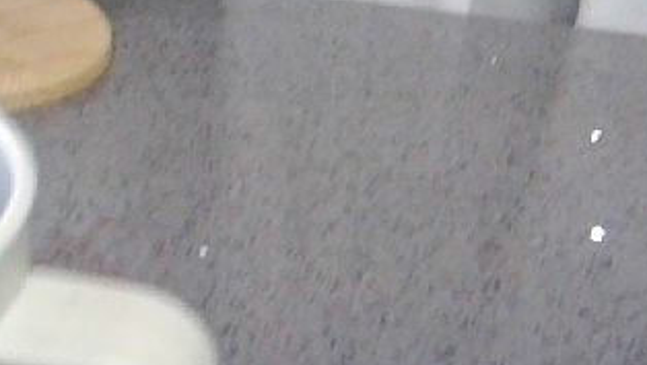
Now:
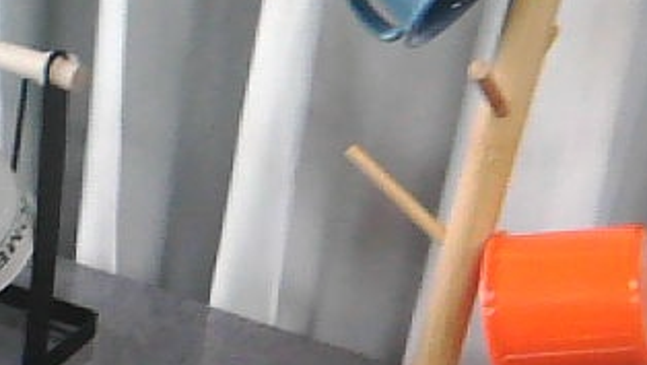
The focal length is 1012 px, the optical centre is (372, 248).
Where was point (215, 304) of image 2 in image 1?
out of view
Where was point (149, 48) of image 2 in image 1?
out of view
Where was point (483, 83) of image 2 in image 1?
out of view
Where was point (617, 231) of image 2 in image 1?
out of view
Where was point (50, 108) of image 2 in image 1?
out of view
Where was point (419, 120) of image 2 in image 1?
out of view
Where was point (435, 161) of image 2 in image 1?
out of view
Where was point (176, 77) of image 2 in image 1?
out of view
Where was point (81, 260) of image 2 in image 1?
out of view
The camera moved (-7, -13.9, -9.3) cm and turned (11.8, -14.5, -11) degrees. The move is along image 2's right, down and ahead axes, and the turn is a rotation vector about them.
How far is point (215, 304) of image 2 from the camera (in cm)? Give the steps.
In image 1: out of view, so can't triangulate
Depth ≈ 68.3 cm
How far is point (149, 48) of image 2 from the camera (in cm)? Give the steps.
In image 1: out of view, so can't triangulate
Depth ≈ 63.5 cm
